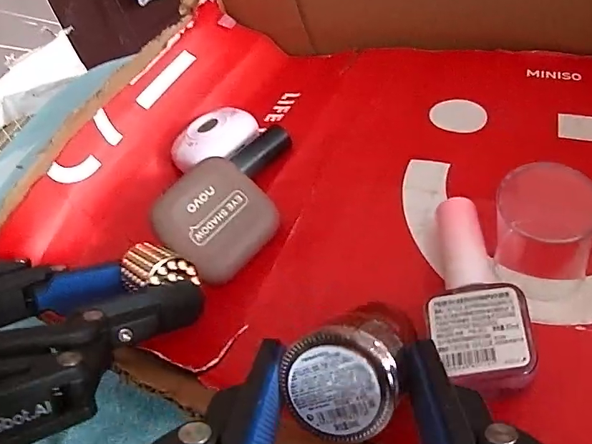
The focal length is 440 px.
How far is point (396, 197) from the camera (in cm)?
20.1
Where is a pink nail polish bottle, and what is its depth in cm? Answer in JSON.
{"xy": [477, 324], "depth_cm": 13.0}
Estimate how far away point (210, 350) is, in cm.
16.7
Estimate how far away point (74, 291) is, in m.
0.156
